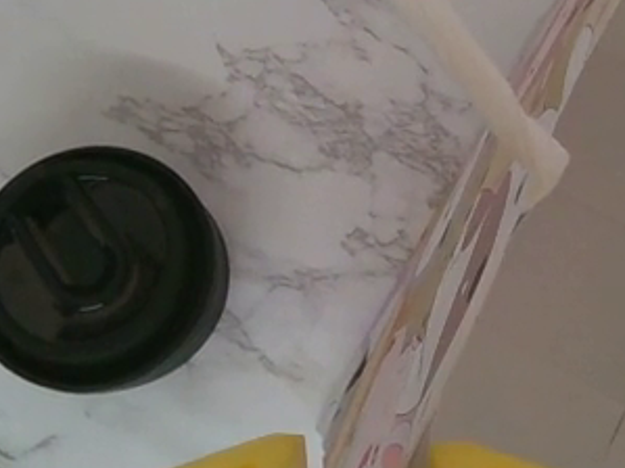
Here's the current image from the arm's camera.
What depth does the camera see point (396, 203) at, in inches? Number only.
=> 14.0
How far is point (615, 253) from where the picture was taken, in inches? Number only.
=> 13.9
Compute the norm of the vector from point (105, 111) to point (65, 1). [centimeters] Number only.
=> 5.5
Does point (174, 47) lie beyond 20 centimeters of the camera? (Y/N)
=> Y
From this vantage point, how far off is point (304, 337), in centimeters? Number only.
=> 35.0
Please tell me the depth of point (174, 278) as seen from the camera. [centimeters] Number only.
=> 29.1
